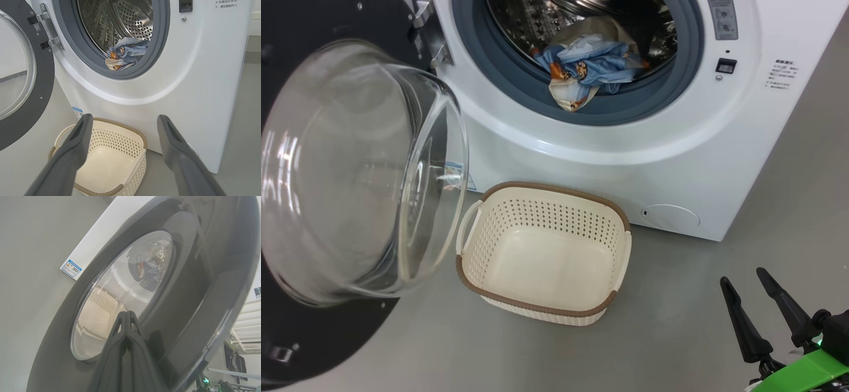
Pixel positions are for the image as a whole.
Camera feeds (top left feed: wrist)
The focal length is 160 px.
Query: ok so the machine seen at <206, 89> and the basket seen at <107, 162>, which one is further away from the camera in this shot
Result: My answer is the basket.
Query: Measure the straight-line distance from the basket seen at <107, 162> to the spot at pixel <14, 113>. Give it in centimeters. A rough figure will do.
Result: Approximately 33 cm.
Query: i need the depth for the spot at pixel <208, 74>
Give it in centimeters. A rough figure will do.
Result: It's about 28 cm away.
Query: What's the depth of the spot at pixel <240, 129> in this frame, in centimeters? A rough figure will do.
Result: The camera is 55 cm from the spot at pixel <240, 129>.
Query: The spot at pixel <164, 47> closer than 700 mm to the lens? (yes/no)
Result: Yes
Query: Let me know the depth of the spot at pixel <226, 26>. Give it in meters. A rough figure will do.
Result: Depth: 0.23 m.
